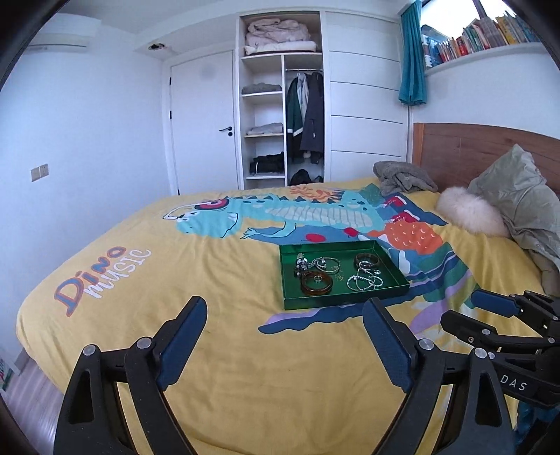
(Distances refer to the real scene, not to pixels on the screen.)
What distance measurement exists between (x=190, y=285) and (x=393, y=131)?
1.82m

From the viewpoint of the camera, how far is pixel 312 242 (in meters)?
0.69

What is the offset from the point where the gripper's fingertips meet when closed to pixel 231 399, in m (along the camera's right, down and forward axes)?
(-0.084, 0.217, 0.130)

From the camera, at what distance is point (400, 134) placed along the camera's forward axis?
4.882 ft

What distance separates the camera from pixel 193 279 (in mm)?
530

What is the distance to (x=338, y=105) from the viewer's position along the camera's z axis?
1.45 metres

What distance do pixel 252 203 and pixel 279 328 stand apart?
0.78m

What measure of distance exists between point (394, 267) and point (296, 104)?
5.350ft

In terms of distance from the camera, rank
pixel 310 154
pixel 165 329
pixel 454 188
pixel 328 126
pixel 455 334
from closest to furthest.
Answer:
pixel 165 329
pixel 455 334
pixel 454 188
pixel 328 126
pixel 310 154

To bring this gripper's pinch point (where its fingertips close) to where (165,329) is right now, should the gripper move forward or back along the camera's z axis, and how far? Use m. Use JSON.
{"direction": "back", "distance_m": 0.051}

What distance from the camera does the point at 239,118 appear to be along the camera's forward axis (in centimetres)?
156.8

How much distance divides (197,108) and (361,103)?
177.0 centimetres

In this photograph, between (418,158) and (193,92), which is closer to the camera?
(418,158)

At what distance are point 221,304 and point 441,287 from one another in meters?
0.55

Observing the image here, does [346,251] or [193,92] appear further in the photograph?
[193,92]

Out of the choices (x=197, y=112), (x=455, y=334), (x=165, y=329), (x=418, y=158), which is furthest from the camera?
(x=197, y=112)

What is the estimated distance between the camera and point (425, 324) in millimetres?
353

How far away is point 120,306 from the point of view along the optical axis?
1.327 feet

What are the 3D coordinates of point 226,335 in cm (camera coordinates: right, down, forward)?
(-11.3, 18.9, 37.9)

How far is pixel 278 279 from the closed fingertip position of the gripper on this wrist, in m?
0.41

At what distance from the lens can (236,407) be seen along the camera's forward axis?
0.25 m

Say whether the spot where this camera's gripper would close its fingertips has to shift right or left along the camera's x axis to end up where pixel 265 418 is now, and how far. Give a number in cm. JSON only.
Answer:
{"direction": "left", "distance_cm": 2.9}

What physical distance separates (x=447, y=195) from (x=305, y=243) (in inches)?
22.10

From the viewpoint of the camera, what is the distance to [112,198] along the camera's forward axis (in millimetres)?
1522

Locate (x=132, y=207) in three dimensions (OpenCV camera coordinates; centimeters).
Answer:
(-158.2, -32.0, 181.1)

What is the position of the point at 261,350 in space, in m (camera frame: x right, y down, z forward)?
(-0.042, 0.203, 0.355)
